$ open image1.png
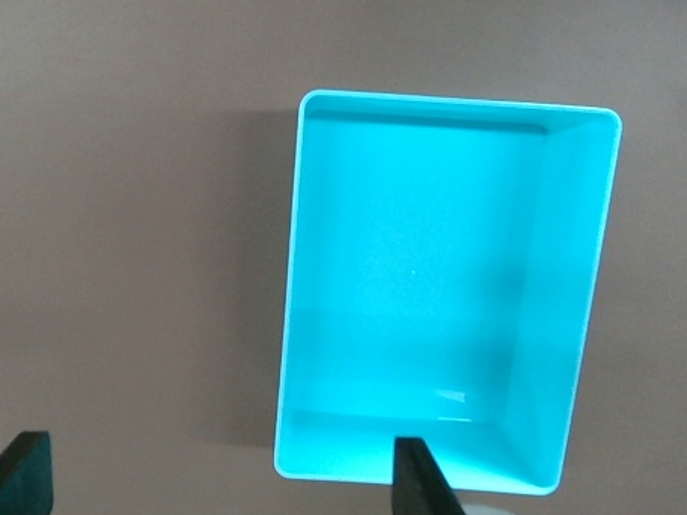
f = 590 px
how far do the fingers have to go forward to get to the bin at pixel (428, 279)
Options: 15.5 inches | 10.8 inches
15.5 inches
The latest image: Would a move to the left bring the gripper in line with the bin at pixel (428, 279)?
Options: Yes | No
No
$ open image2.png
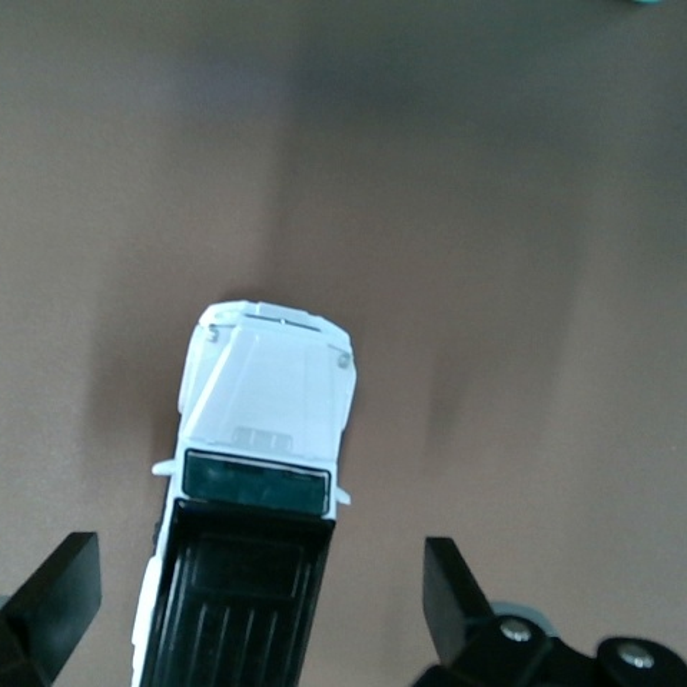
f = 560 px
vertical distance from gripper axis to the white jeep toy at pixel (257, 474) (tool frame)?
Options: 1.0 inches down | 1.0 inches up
1.0 inches up
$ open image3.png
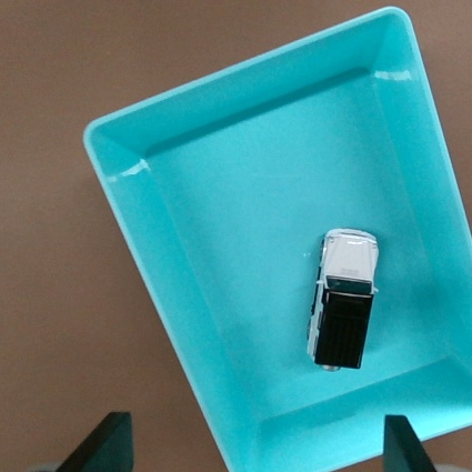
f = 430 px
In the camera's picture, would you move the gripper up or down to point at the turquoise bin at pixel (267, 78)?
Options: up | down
up
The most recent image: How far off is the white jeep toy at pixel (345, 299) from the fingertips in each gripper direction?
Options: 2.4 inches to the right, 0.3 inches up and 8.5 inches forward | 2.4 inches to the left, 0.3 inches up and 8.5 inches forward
2.4 inches to the right, 0.3 inches up and 8.5 inches forward
